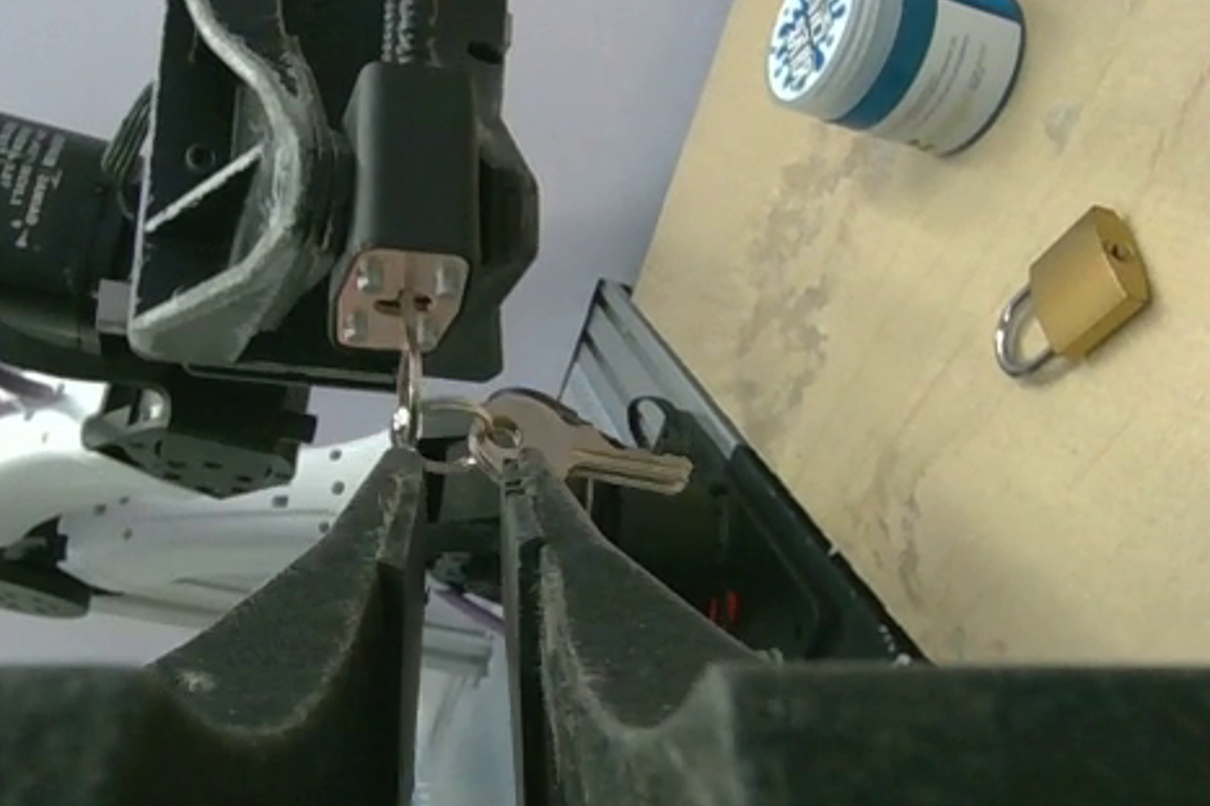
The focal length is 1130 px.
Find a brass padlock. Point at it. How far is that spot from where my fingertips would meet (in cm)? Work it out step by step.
Where the fingertips would meet: pixel (462, 470), depth ≈ 15.0 cm
Brass padlock: pixel (1081, 296), depth ≈ 33.3 cm
Ahead = object depth - fingertip depth = 33.3 - 15.0 = 18.3 cm
Right of the fingertips ≈ 18.2 cm
Down from the fingertips ≈ -3.3 cm
Straight-line distance = sqrt(ahead^2 + right^2 + down^2) = sqrt(18.3^2 + 18.2^2 + (-3.3)^2) = 26.0 cm
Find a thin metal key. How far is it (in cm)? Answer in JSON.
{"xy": [532, 413], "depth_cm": 49.1}
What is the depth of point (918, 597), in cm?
39.6
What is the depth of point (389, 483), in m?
0.13
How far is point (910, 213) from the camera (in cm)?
45.1
